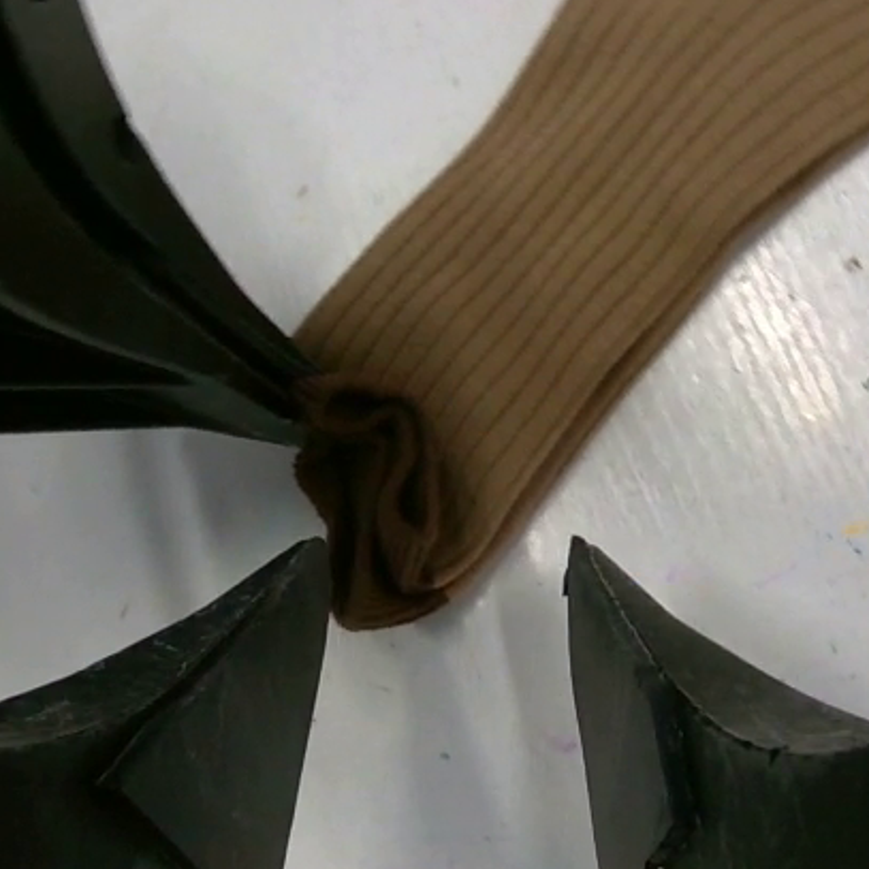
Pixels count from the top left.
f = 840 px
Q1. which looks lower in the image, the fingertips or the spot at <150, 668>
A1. The spot at <150, 668>

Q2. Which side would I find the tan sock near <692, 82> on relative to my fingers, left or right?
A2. Right

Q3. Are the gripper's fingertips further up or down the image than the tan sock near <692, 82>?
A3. Down

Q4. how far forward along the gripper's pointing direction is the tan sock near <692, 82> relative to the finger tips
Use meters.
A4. About 0.112 m

